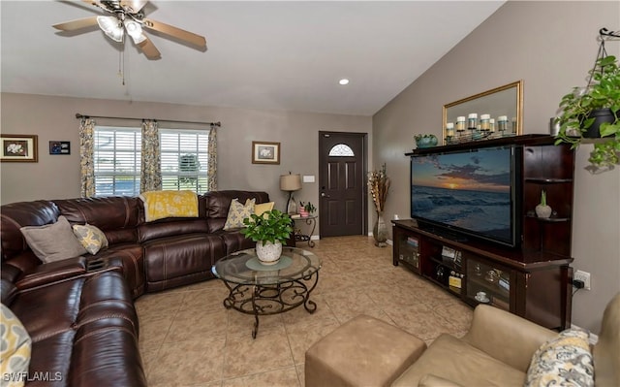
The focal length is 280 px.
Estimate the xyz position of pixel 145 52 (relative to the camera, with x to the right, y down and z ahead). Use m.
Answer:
(-1.60, -1.37, 2.69)

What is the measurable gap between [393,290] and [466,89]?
255 cm

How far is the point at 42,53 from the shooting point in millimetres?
3186

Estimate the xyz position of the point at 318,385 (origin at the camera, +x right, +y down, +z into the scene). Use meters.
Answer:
(0.04, 0.92, 1.33)

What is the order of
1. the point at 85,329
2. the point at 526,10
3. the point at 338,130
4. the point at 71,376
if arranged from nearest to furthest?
the point at 71,376
the point at 85,329
the point at 526,10
the point at 338,130

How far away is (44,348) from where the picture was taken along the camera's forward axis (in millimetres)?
1320

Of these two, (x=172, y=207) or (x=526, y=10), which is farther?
(x=172, y=207)

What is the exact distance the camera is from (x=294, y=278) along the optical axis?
7.23 ft

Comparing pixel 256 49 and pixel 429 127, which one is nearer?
pixel 256 49

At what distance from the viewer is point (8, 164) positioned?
3912 millimetres

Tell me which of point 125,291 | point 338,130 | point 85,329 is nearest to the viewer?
point 85,329

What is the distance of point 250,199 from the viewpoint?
14.1ft

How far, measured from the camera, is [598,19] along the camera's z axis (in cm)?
210

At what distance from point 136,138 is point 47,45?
159cm

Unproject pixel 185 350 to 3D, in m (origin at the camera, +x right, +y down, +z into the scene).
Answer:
(-0.92, 1.16, 2.05)

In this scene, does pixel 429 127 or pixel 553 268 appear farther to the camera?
pixel 429 127

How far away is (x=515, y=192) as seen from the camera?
2303mm

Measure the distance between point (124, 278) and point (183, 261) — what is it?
82 cm

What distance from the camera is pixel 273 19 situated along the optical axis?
112 inches

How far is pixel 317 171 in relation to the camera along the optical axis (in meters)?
5.41

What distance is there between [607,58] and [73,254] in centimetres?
409

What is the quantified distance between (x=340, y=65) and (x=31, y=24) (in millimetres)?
3340

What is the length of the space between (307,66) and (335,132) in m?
1.89
